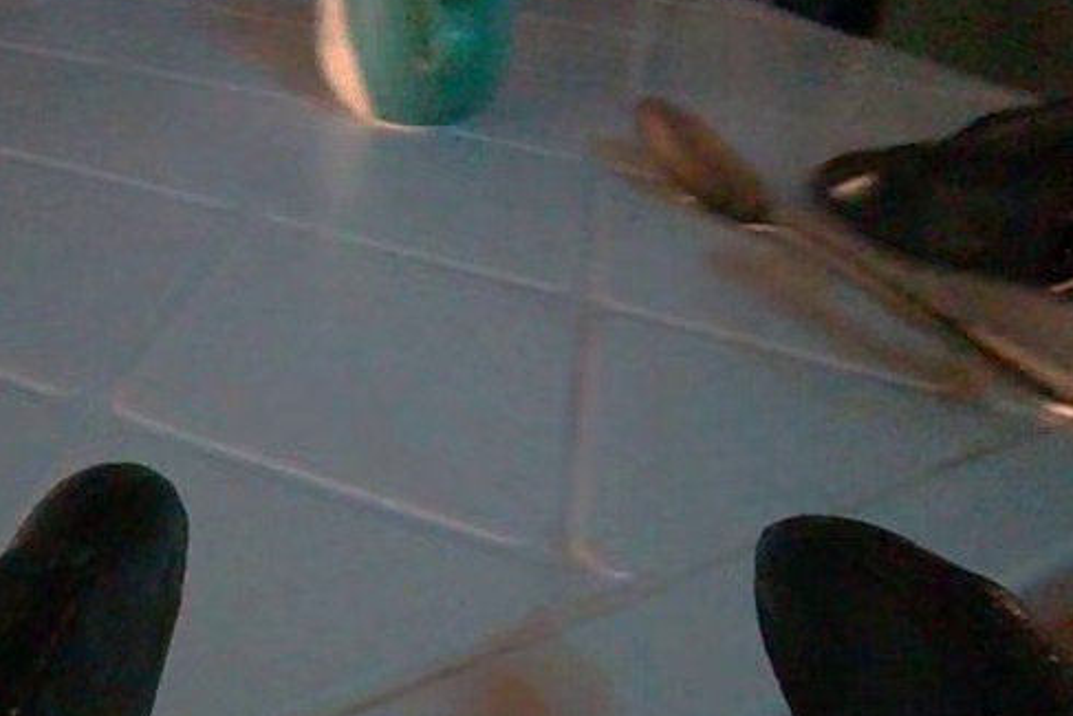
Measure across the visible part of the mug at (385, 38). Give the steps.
Physical size ≈ 7.2 cm
Edge pixels: (316, 38), (510, 38)
Size in the image = 510 − 316 = 194 px
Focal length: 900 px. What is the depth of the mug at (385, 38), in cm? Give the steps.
Distance = focal length × physical size ÷ size in the image = 900 × 7.2 ÷ 194 = 33.4 cm
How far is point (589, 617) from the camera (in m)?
0.16
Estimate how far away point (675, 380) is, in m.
0.22
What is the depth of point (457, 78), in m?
0.32
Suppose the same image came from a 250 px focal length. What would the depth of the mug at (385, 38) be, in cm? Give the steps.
Distance = focal length × physical size ÷ size in the image = 250 × 7.2 ÷ 194 = 9.3 cm
